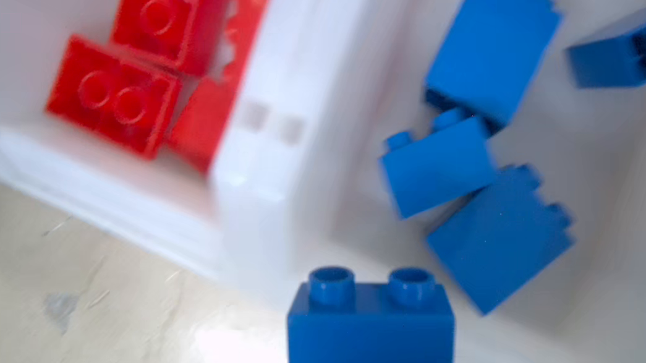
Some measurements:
- Is the red lego near (115, 96) over 7 centimeters across? (yes/no)
= No.
- The direction from the blue brick near (371, 336) to the red lego near (115, 96) in the image: down or up?
= up
- Moving the blue brick near (371, 336) so it sits at the red lego near (115, 96): farther from the camera, or closer to the camera?
= farther
- Which side of the image would the blue brick near (371, 336) move toward on its way to the red lego near (115, 96), the left or the right?
= left
